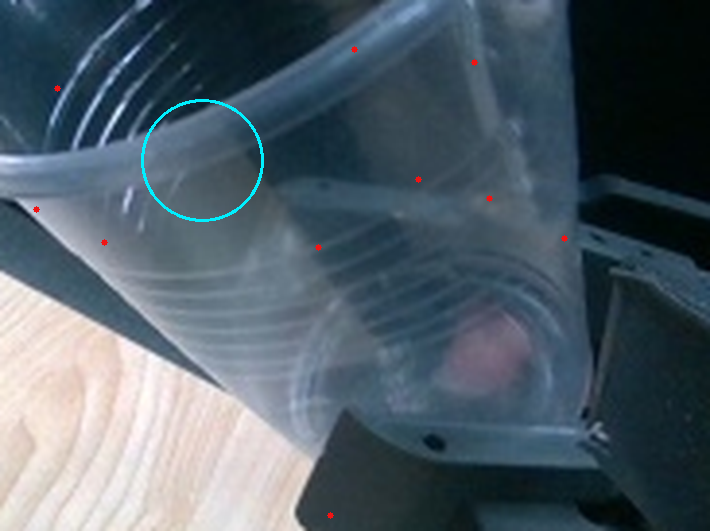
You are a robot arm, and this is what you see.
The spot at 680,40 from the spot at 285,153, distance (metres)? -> Approx. 0.826 metres.
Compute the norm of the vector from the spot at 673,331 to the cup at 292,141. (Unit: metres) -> Approx. 0.057 metres.
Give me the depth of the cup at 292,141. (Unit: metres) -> Approx. 0.058 metres.
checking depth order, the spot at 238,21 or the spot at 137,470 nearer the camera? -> The spot at 238,21.
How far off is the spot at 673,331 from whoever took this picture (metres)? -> Approx. 0.098 metres.
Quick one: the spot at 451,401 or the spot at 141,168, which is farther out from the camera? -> The spot at 451,401.
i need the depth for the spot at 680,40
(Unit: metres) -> Approx. 0.810 metres.
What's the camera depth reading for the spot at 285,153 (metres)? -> Approx. 0.059 metres.
